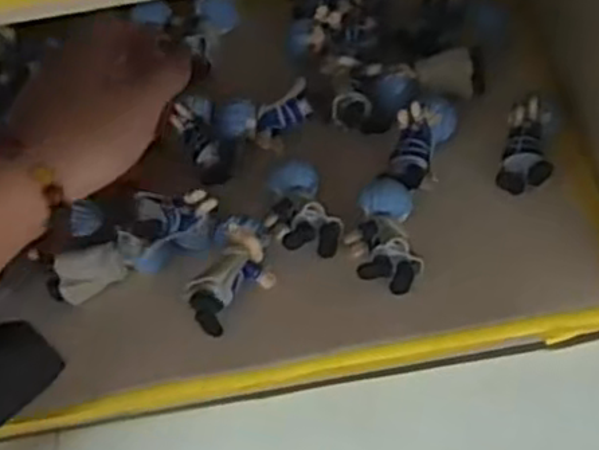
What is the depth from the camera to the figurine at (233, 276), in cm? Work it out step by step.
Edges: (259, 221), (204, 333)
True span across the view ≈ 6.2 cm
Span in the image = √((259 - 204)² + (333 - 221)²) = 125 px
Focal length ≈ 830 px
Distance = focal length × true span / span in the image = 830 × 6.2 / 125 = 41.2 cm
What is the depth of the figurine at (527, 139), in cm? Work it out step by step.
Edges: (540, 95), (518, 196)
True span across the view ≈ 5.5 cm
Span in the image = √((540 - 518)² + (196 - 95)²) = 103 px
Distance = focal length × true span / span in the image = 830 × 5.5 / 103 = 44.3 cm
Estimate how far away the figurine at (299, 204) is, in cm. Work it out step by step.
Edges: (283, 163), (329, 258)
True span across the view ≈ 5.5 cm
Span in the image = √((329 - 283)² + (258 - 163)²) = 106 px
Distance = focal length × true span / span in the image = 830 × 5.5 / 106 = 43.1 cm
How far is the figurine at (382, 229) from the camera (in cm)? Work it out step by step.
Edges: (381, 176), (395, 296)
True span across the view ≈ 6.2 cm
Span in the image = √((395 - 381)² + (296 - 176)²) = 121 px
Distance = focal length × true span / span in the image = 830 × 6.2 / 121 = 42.5 cm
